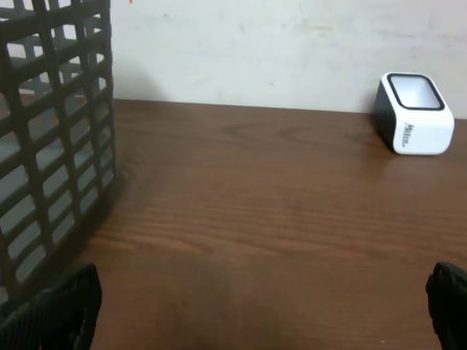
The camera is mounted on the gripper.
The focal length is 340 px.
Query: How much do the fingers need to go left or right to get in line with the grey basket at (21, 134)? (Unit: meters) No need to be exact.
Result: 0.14 meters left.
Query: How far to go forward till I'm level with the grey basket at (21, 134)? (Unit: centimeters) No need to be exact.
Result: 11 centimeters.
